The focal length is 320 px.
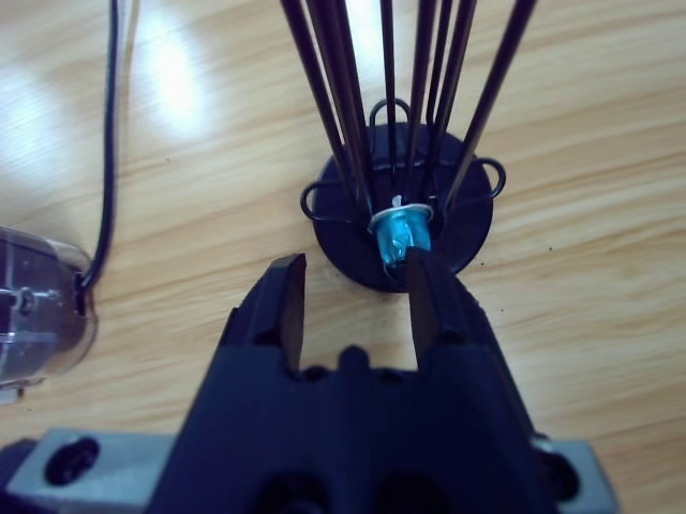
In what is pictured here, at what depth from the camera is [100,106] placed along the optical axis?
24.8cm

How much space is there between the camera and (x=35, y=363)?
7.23 inches

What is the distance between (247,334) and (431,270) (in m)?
0.053

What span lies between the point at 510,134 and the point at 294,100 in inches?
5.89

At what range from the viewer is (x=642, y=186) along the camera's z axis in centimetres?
18.8

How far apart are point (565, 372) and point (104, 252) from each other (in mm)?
304

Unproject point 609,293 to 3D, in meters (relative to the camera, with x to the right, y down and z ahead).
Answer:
(0.146, 0.012, 0.180)

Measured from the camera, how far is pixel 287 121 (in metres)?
0.225

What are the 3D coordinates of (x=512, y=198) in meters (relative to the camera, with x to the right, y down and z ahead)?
(0.099, -0.046, 0.196)

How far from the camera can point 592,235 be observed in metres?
0.186

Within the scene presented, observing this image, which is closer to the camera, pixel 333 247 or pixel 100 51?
pixel 333 247

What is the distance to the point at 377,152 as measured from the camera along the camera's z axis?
201mm

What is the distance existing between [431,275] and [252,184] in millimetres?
171

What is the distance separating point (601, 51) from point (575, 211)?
0.384 ft

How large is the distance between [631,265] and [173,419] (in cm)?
29.0

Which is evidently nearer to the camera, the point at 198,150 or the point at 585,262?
the point at 585,262

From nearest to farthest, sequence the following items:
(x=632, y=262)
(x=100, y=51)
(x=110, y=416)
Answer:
1. (x=632, y=262)
2. (x=110, y=416)
3. (x=100, y=51)

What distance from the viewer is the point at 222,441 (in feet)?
0.153

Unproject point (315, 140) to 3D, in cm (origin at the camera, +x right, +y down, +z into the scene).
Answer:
(-2.5, -9.1, 22.0)

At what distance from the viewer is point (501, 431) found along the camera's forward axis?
4.8 centimetres

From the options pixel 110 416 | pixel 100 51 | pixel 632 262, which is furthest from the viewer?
pixel 100 51

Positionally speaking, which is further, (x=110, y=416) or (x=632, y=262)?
(x=110, y=416)

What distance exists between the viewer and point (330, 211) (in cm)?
20.0
